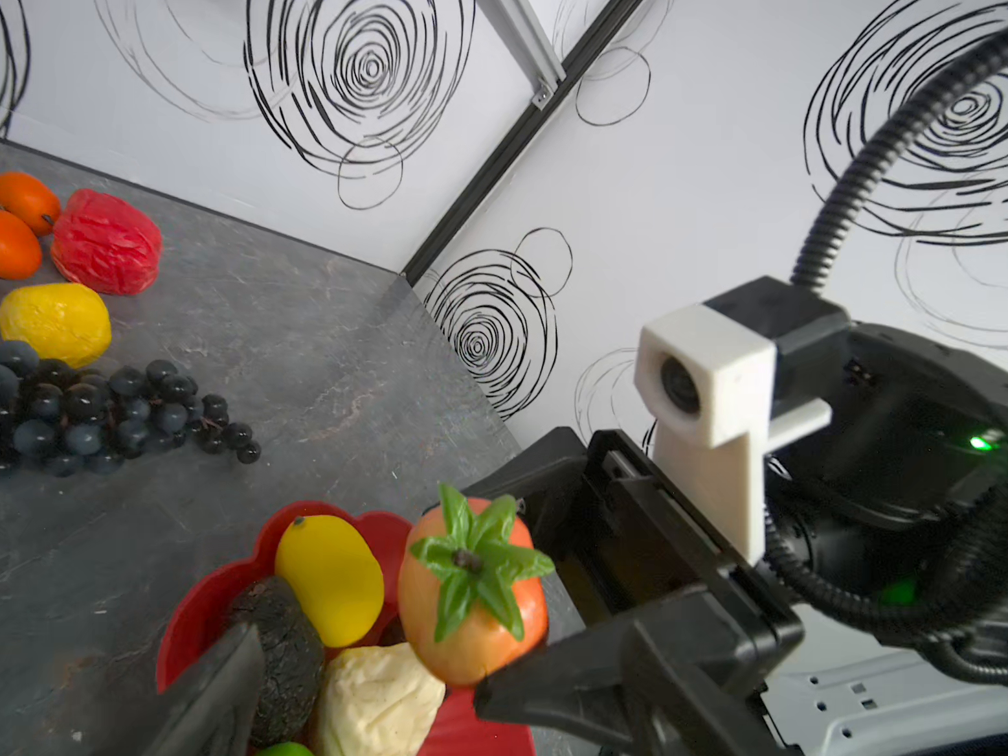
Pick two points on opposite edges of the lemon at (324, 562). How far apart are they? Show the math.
Real size ≈ 8.2 cm
Opposite edges: (295, 519), (369, 630)
Apparent size = √((369 − 295)² + (630 − 519)²) = 133 px
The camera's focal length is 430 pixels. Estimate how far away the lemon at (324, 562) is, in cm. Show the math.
Distance from the camera = focal length × real size / apparent size = 430 × 8.2 / 133 = 26.5 cm
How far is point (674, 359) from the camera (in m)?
0.13
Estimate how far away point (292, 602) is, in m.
0.24
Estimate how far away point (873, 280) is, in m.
0.57
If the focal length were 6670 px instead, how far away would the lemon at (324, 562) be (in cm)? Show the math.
Distance from the camera = focal length × real size / apparent size = 6670 × 8.2 / 133 = 411.2 cm
